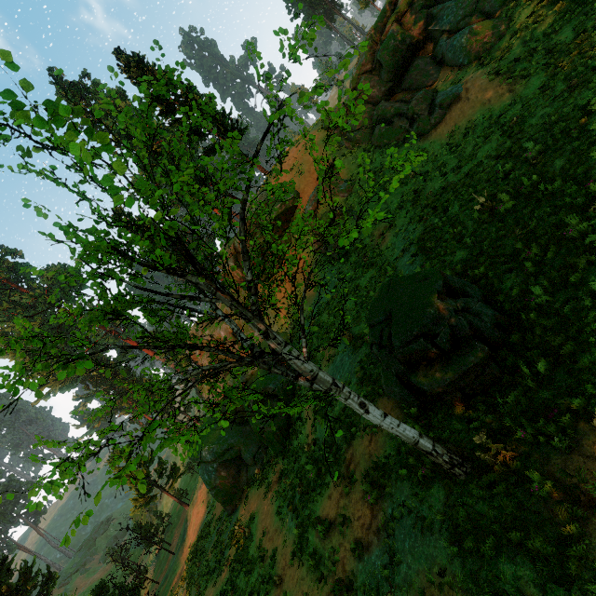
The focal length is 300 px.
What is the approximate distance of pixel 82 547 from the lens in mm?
70750

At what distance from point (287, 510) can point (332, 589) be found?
18.7 feet

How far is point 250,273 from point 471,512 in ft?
21.7

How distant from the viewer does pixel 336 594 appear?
27.5 feet

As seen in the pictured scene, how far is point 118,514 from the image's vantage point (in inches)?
3083

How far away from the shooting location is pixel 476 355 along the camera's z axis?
6.77m

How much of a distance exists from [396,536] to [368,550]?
1.28 metres

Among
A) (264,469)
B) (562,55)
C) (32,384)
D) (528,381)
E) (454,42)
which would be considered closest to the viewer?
(32,384)

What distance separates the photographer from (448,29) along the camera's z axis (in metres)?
16.3

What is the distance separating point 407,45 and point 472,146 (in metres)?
8.89

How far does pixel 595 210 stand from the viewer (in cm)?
717

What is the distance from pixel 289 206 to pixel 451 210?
37.2ft

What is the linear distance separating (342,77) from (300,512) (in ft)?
272

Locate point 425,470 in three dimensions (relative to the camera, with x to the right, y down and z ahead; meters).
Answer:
(3.08, 4.19, 7.23)

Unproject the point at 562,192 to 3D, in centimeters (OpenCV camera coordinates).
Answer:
(736, -295, 830)

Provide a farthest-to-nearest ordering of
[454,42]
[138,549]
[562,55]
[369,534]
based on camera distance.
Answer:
[138,549]
[454,42]
[562,55]
[369,534]

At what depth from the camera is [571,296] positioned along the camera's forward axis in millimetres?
6734

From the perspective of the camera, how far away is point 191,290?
7.65 metres

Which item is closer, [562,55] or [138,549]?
[562,55]

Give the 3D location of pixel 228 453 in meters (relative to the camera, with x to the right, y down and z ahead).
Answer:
(-4.97, 11.17, 21.34)

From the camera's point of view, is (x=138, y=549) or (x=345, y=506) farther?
(x=138, y=549)

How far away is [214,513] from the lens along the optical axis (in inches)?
1023

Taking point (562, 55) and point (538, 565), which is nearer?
point (538, 565)
